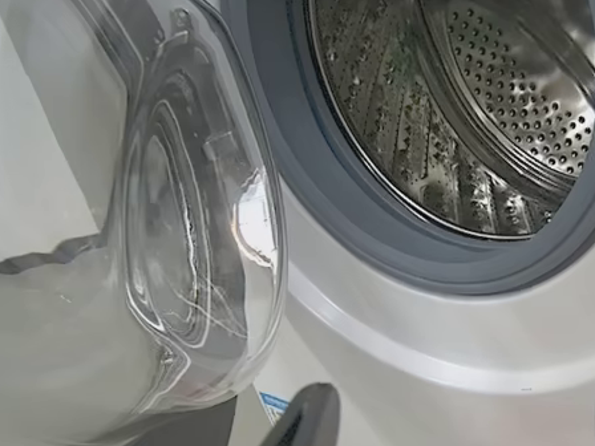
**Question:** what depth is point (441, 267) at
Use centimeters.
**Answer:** approximately 50 cm

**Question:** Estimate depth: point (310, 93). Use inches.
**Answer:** approximately 24 in

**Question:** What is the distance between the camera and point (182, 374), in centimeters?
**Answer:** approximately 35 cm

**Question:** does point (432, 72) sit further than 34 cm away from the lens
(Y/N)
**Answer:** Y

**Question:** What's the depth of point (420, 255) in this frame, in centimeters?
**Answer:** approximately 53 cm

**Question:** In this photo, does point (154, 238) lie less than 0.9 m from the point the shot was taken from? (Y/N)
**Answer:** Y

